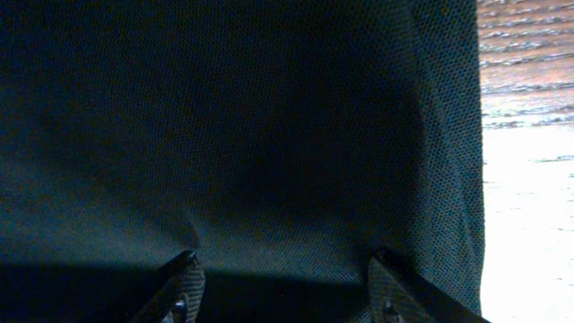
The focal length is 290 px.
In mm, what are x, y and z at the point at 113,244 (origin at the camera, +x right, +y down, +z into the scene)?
(-66, 32, 111)

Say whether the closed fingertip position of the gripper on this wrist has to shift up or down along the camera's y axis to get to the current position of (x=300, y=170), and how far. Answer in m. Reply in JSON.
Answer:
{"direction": "up", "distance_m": 0.032}

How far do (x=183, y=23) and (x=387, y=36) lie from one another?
5.2 cm

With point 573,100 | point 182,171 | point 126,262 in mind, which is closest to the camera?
point 573,100

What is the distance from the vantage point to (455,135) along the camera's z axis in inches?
2.96

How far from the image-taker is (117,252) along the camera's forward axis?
11.3 centimetres

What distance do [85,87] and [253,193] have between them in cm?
6.1

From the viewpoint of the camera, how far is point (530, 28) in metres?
0.064

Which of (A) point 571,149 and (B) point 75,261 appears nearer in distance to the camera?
(A) point 571,149

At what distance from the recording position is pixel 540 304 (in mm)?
91

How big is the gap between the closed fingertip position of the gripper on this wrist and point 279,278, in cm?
1.3

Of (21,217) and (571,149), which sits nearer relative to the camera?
(571,149)

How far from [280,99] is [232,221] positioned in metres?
0.044

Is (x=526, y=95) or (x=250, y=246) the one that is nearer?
(x=526, y=95)

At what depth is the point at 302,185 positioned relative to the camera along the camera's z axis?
9.0 cm

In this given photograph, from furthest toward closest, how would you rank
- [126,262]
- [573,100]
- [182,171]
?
[126,262]
[182,171]
[573,100]

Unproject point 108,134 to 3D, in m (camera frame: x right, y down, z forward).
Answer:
(-0.057, -0.009, 0.094)

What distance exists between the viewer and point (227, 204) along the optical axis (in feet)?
0.314

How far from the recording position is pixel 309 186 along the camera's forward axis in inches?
3.52

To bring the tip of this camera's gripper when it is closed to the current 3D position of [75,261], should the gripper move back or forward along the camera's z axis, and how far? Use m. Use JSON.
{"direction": "forward", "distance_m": 0.024}

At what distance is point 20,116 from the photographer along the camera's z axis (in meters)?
0.094

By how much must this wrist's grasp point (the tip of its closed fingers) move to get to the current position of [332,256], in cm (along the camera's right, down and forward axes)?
(1.6, -0.3, 0.3)

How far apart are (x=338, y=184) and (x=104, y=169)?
7.9cm

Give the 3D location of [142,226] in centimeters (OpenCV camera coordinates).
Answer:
(-5.2, 2.4, 10.5)

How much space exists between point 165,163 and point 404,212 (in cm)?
7.5

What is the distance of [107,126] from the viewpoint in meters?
0.093

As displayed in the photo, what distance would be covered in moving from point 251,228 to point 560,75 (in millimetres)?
91
